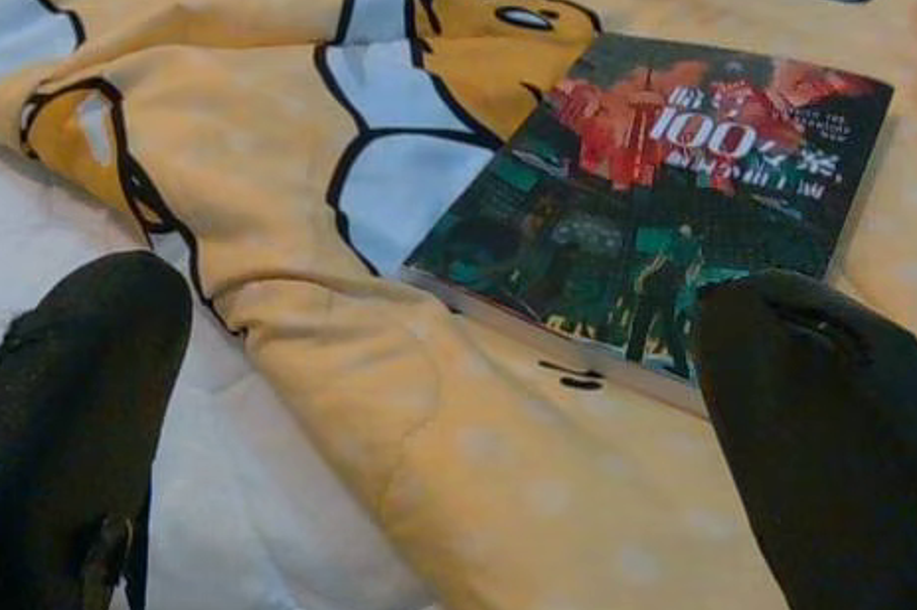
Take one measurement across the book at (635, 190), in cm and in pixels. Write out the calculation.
Real span ≈ 13.7 cm
Edges: (509, 141), (829, 265)
Span in the image = sqrt((829 - 509)^2 + (265 - 141)^2) = 343 px
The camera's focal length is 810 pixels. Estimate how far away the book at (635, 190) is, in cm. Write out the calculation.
Distance from the camera = focal length * real span / span in the image = 810 * 13.7 / 343 = 32.4 cm
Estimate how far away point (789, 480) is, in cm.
8.1
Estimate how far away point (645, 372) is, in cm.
26.9
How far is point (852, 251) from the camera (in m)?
0.30
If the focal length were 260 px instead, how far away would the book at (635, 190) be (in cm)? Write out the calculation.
Distance from the camera = focal length * real span / span in the image = 260 * 13.7 / 343 = 10.4 cm
